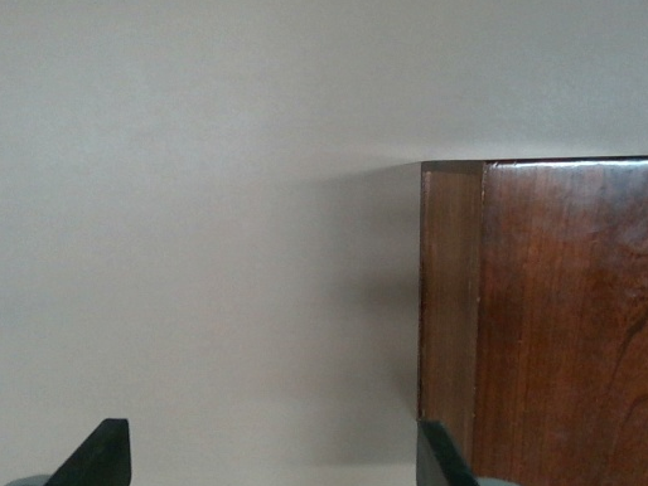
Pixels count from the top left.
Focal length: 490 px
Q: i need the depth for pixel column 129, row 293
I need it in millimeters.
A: About 613 mm.
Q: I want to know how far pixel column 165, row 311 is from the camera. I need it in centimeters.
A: Maybe 61.8 cm.
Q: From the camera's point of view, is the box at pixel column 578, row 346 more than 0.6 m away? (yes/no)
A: no
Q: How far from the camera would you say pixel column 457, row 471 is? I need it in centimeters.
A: Roughly 11.9 cm.
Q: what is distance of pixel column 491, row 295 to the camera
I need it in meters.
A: Close to 0.408 m.
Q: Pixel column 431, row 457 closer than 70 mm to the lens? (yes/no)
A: no
